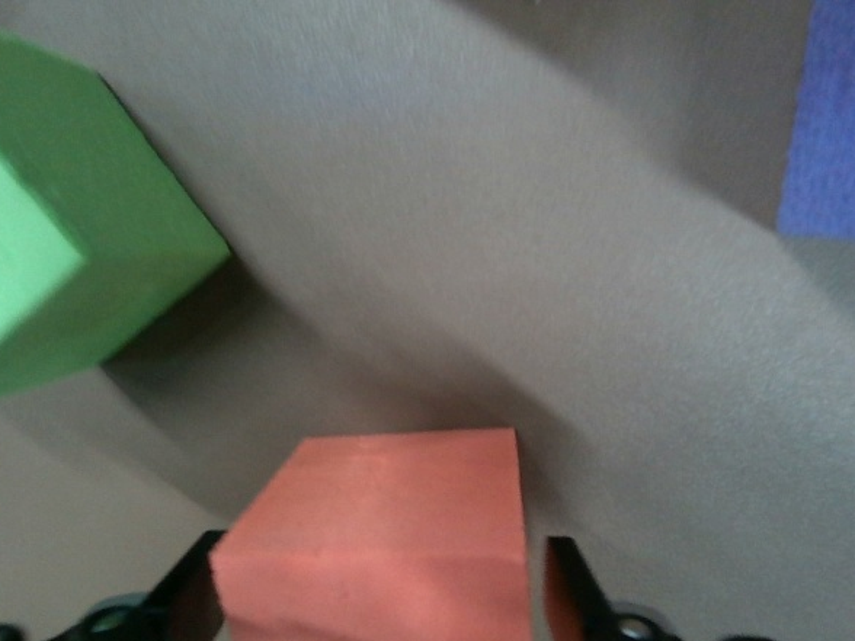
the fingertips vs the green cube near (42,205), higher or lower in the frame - Lower.
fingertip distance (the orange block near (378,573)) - 65 millimeters.
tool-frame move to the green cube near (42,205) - Left by 56 millimeters, up by 94 millimeters and back by 60 millimeters.
